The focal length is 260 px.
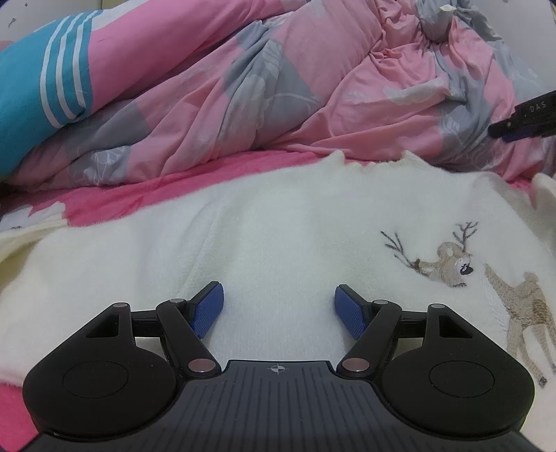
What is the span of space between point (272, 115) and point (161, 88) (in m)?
0.155

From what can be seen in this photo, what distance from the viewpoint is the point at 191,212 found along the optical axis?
0.665ft

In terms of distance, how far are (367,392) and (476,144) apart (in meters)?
0.395

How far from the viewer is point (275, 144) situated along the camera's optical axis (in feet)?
1.150

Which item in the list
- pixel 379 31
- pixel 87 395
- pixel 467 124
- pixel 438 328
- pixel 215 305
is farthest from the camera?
pixel 379 31

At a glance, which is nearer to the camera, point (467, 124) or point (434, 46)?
point (467, 124)

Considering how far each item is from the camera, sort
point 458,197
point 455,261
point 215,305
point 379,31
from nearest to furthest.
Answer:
point 215,305
point 455,261
point 458,197
point 379,31

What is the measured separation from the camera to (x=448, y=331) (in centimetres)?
7.5

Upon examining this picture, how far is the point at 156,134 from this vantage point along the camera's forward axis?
28.9cm

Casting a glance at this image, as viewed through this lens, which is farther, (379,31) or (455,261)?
(379,31)

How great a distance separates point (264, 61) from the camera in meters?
0.283

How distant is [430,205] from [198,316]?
0.220 meters

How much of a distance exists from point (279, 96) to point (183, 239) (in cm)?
23.4

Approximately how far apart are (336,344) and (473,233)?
6.64 inches

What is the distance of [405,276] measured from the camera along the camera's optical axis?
150mm

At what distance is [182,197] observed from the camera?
0.228 metres

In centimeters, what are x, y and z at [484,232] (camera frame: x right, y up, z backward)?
(18.7, -0.4, -18.2)

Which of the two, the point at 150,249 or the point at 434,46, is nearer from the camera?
the point at 150,249

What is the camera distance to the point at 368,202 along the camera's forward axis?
217 millimetres

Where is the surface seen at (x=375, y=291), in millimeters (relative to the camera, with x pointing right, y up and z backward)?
(56, -37, -141)

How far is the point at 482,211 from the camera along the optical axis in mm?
207

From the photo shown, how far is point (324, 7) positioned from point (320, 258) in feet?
1.362

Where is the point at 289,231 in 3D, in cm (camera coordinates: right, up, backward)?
(0.8, -0.2, -18.9)
